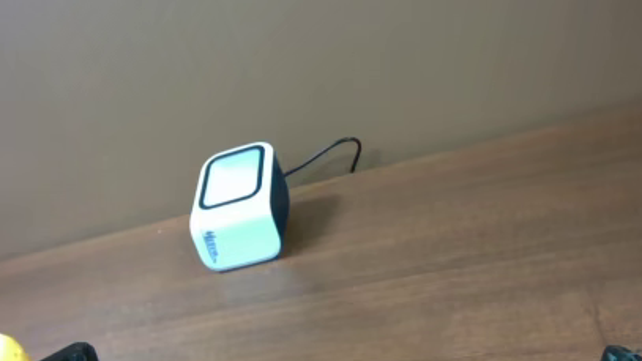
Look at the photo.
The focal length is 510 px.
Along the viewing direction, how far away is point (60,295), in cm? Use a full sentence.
Relative to the camera, point (60,295) sits at a depth of 62.0 cm.
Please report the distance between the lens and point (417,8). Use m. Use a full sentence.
The estimated depth of point (417,8) from the camera is 0.561 m.
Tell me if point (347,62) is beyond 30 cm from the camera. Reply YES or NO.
YES
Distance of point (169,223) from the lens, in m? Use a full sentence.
The range from the camera to point (169,223) is 0.711 m.
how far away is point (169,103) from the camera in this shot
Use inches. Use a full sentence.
The estimated depth of point (169,103) from the camera is 25.9 in.
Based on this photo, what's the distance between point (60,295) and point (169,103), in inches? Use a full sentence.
The segment joining point (60,295) and point (169,103) has a length of 10.4 in.
